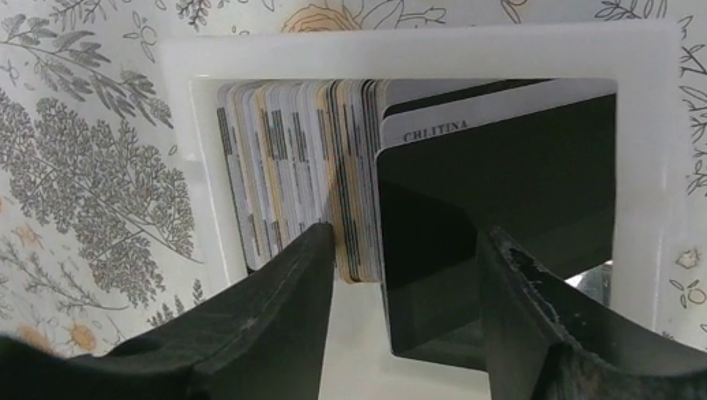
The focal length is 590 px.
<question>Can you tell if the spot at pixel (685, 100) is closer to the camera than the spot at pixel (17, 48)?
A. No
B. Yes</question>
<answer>B</answer>
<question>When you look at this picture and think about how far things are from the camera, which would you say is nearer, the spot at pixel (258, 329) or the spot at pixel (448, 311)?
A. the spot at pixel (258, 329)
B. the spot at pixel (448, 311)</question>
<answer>A</answer>
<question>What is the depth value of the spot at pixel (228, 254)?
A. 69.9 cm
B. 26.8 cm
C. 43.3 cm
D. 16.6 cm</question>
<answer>D</answer>
